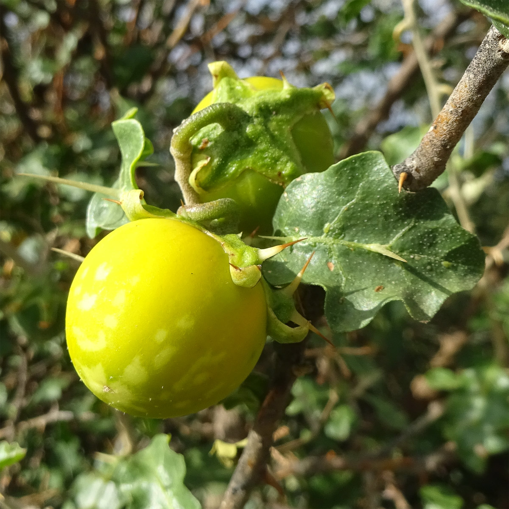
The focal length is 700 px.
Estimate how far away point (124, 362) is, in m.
0.095
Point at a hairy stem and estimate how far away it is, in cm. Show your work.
Location: (188, 130)
Opposite edges: (176, 181), (222, 102)
Size in pixels = √((222 - 176)² + (181 - 102)²) = 91 px
Actual size ≈ 1.4 cm
Distance from the camera = focal length · actual size / size in pixels = 700 · 1.4 / 91 = 10.8 cm
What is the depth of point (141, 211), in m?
0.106
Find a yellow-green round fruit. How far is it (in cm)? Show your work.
Location: (162, 320)
Opposite edges: (88, 254), (235, 387)
Size in pixels = √((235 - 88)² + (387 - 254)²) = 198 px
Actual size ≈ 2.7 cm
Distance from the camera = focal length · actual size / size in pixels = 700 · 2.7 / 198 = 9.5 cm
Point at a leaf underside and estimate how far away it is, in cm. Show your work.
Location: (370, 243)
Opposite edges: (275, 213), (480, 275)
Size in pixels = √((480 - 275)² + (275 - 213)²) = 214 px
Actual size ≈ 3.2 cm
Distance from the camera = focal length · actual size / size in pixels = 700 · 3.2 / 214 = 10.5 cm
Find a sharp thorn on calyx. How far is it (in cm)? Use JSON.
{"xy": [275, 249], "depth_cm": 10.1}
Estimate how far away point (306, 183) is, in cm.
10.7
